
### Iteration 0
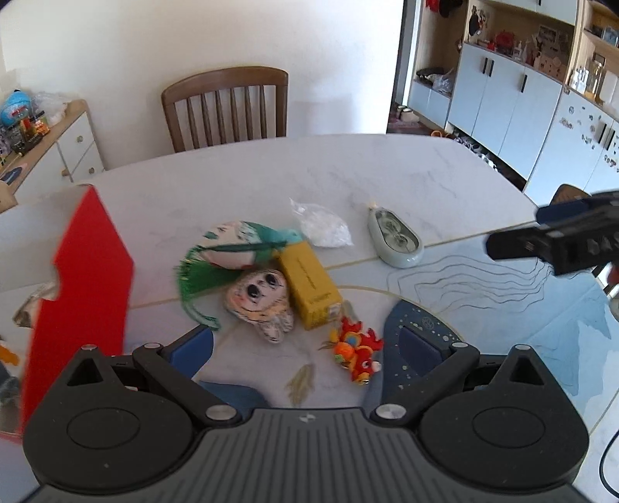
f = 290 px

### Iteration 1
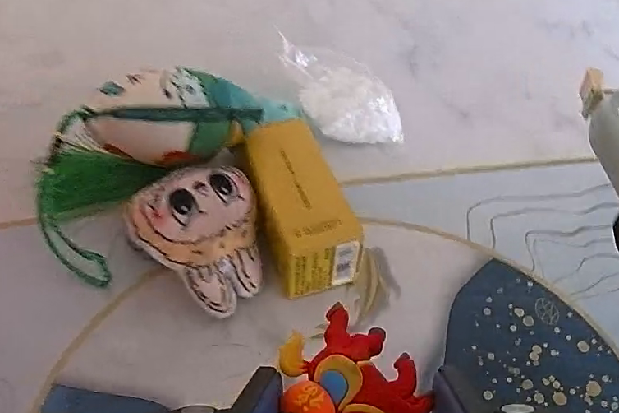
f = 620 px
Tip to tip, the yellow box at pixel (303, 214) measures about 76 mm.
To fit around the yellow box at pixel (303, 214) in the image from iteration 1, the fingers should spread 33 mm.
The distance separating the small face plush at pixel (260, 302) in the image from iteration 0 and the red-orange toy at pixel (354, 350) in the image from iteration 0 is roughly 81 mm.
